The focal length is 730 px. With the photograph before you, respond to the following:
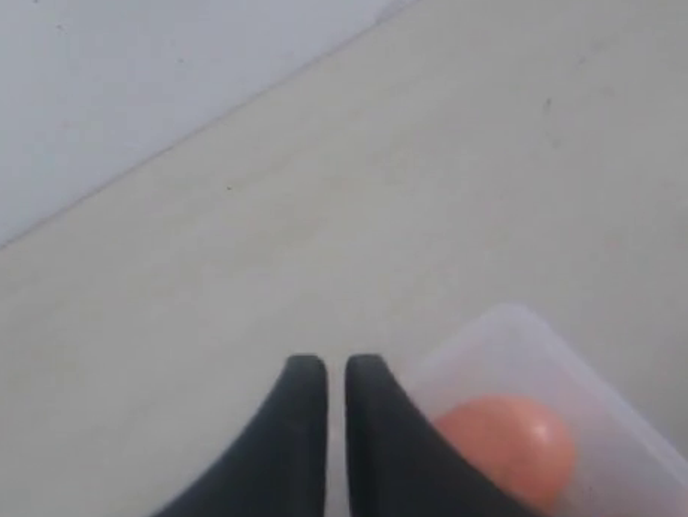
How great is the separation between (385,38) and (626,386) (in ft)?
0.757

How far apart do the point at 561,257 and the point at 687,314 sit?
5.2 cm

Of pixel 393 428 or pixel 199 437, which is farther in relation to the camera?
pixel 199 437

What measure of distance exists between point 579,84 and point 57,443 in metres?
0.293

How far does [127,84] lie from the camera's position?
36.4 cm

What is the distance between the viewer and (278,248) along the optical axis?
347 millimetres

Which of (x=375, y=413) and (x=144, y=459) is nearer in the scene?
(x=375, y=413)

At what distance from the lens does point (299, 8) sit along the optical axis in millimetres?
390

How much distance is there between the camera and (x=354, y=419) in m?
0.102

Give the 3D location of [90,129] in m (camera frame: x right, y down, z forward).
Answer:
(-0.128, -0.065, 0.370)

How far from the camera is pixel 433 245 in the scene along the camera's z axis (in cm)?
33.0

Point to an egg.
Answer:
(508, 446)

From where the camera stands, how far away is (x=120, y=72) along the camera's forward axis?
35.7 centimetres

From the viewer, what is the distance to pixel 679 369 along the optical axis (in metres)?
0.279

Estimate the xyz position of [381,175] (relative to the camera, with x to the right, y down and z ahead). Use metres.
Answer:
(0.018, -0.041, 0.358)

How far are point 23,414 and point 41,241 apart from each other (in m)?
0.095

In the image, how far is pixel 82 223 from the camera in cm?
38.1

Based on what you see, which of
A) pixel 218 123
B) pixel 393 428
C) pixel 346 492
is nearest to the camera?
pixel 393 428
